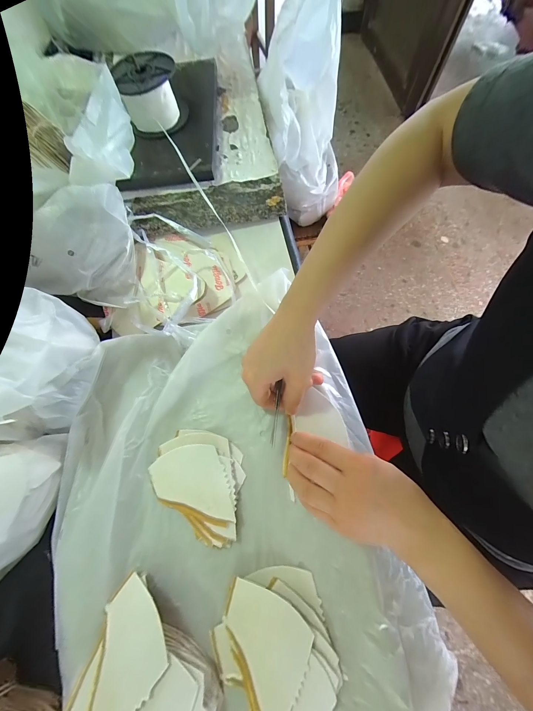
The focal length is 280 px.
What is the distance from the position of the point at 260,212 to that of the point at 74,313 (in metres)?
0.280

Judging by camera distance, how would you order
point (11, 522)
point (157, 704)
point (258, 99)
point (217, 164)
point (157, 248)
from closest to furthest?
point (157, 704) < point (11, 522) < point (157, 248) < point (217, 164) < point (258, 99)

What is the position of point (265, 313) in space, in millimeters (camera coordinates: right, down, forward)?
(-1, -50, 332)

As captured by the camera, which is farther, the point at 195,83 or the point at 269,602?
the point at 195,83

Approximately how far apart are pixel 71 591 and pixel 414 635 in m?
0.319

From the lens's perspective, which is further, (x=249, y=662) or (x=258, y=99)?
(x=258, y=99)

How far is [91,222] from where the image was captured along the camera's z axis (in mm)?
338

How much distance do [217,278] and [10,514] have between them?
324 millimetres

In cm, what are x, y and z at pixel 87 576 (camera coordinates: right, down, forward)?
(-17.0, 21.0, 26.3)

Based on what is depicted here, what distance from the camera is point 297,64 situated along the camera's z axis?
611 mm

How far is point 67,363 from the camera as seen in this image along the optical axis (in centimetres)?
30.4

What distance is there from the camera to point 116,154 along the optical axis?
36.0 centimetres

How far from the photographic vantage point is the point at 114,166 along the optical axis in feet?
1.146

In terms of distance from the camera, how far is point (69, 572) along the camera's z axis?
0.865 feet

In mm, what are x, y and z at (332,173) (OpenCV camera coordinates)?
(155, -425, 649)

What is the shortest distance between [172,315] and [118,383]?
102 millimetres

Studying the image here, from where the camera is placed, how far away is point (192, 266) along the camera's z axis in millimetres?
391

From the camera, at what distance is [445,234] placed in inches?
52.33

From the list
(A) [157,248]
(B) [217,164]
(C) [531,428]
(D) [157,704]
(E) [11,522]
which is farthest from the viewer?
(B) [217,164]

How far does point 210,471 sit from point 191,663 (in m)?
0.145

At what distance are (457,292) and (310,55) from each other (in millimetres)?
1037

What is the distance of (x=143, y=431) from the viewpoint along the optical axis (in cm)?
30.5

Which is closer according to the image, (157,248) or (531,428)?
(531,428)
